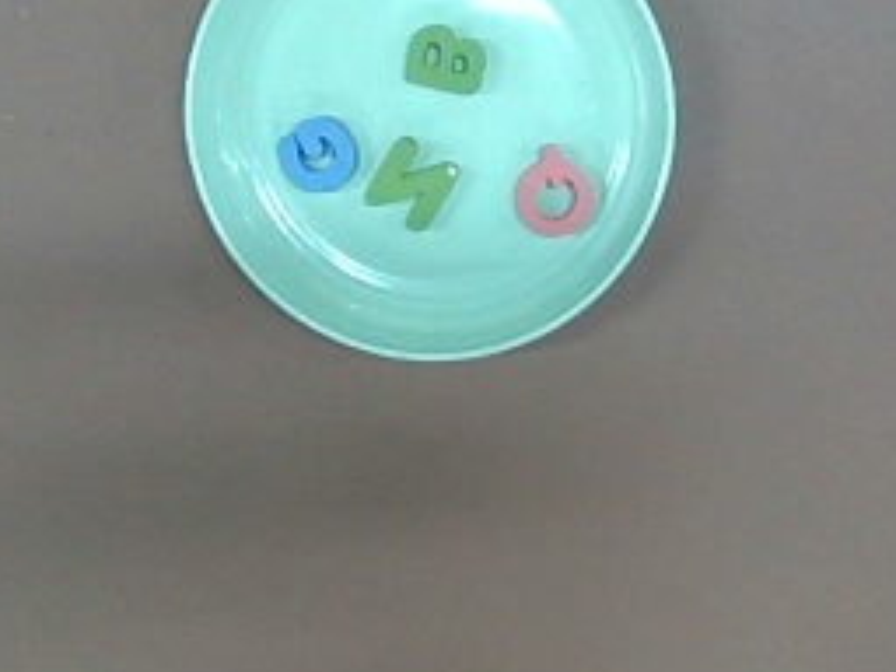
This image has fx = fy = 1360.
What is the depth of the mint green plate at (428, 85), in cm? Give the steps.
Actual size: about 19.7 cm
Edge pixels: (187, 115), (673, 115)
Size in pixels = 673 - 187 = 486 px
Distance = focal length * actual size / size in pixels = 1360 * 19.7 / 486 = 55.1 cm
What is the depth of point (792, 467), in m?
0.596
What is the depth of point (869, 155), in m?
0.570
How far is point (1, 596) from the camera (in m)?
0.618
